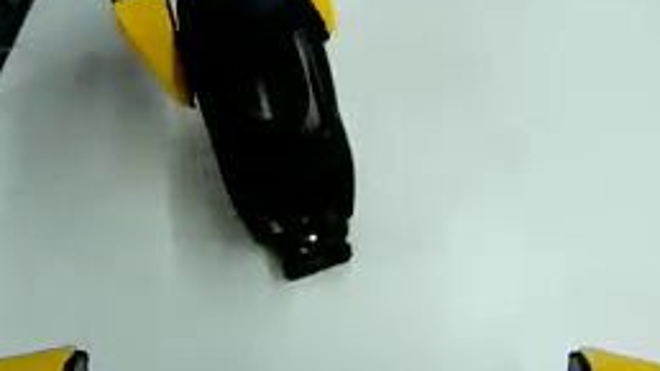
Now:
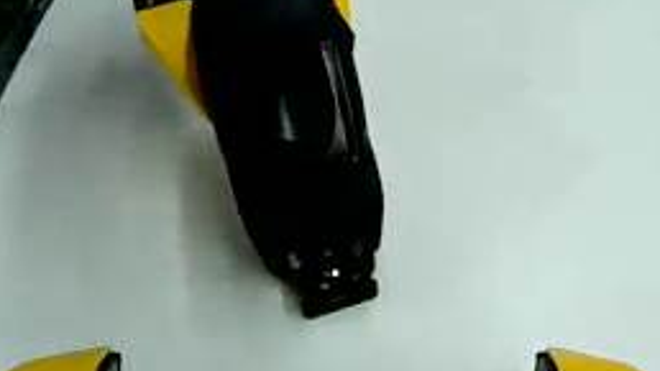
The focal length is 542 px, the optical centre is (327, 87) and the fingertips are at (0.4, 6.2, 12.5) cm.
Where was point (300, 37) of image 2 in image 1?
[274, 26]
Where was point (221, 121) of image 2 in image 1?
[205, 104]
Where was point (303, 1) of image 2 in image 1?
out of view
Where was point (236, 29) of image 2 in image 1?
[218, 21]
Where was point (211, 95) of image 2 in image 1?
[195, 81]
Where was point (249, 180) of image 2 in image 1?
[232, 156]
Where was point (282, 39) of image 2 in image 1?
[257, 26]
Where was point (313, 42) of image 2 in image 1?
[286, 31]
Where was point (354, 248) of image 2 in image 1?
[329, 216]
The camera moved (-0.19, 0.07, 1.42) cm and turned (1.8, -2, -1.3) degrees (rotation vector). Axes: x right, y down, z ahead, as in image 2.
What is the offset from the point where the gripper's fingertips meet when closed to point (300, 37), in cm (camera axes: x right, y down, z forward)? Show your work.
Same point in image 1: (274, 26)
Lens distortion: small
Corrected for the turn = (274, 26) rotated by (-1.8, 2, 1.3) degrees = (294, 42)
Parallax in x = 294 - 300 = -6 px, too small to triangulate
Estimated depth: about 15.2 cm
Right of the camera = (x - centre x) * depth / focal length = (300 - 327) * 15.2 / 542 = -0.8 cm
Down from the camera = (y - centre y) * depth / focal length = (37 - 87) * 15.2 / 542 = -1.4 cm
Offset = (right, down, depth) - fingertips = (-0.8, -1.4, 15.2) - (0.4, 6.2, 12.5) = (-1.2, -7.6, 2.7) cm
Between the fingers? no
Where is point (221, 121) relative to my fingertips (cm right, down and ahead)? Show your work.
Same point in image 1: (205, 104)
Lens distortion: small
Corrected for the turn = (205, 104) rotated by (-1.8, 2, 1.3) degrees = (224, 118)
Parallax in x = 224 - 221 = 3 px, too small to triangulate
Estimated depth: about 15.9 cm
Right of the camera = (x - centre x) * depth / focal length = (221 - 327) * 15.9 / 542 = -3.1 cm
Down from the camera = (y - centre y) * depth / focal length = (121 - 87) * 15.9 / 542 = 1.0 cm
Offset = (right, down, depth) - fingertips = (-3.1, 1.0, 15.9) - (0.4, 6.2, 12.5) = (-3.5, -5.2, 3.4) cm
Between the fingers? no
